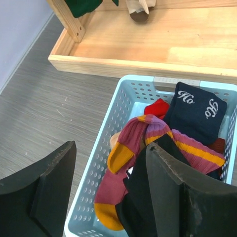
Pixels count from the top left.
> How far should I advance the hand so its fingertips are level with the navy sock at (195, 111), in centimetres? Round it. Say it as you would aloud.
fourteen centimetres
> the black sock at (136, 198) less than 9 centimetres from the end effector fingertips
no
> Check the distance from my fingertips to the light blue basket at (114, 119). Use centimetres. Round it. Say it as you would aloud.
twenty-six centimetres
